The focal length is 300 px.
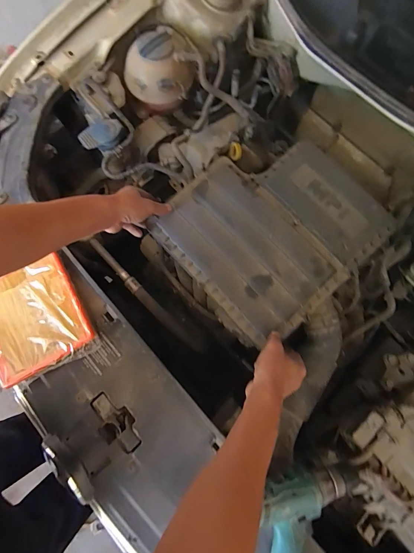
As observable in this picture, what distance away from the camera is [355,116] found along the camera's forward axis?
2.723 feet

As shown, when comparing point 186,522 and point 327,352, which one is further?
point 327,352

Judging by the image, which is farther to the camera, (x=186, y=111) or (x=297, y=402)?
(x=186, y=111)

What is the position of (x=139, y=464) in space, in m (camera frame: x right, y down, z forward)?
(-0.120, 0.332, 0.532)

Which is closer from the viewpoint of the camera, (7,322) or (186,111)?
(7,322)

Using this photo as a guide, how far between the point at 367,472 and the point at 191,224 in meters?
0.51

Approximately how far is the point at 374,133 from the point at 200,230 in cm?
62.3

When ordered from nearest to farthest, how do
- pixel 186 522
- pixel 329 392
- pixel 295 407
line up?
pixel 186 522
pixel 295 407
pixel 329 392

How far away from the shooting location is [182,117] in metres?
0.80

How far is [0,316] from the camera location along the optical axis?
562 mm

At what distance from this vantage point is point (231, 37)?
69.4 cm

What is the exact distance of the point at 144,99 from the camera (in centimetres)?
72.9

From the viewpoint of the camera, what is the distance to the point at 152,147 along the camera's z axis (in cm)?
78.1

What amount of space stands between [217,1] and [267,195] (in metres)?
0.51

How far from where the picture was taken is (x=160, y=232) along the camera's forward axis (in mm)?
590

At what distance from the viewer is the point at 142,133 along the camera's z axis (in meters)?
0.78

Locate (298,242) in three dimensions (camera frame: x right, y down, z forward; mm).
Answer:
(166, -61, 547)

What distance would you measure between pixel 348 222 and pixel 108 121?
0.56 metres

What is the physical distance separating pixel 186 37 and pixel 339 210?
573 mm

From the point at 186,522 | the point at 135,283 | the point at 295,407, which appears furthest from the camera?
the point at 135,283

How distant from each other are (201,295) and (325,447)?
39.3 centimetres

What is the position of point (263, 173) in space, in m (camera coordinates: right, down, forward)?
(0.113, -0.207, 0.604)

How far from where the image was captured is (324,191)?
557 mm
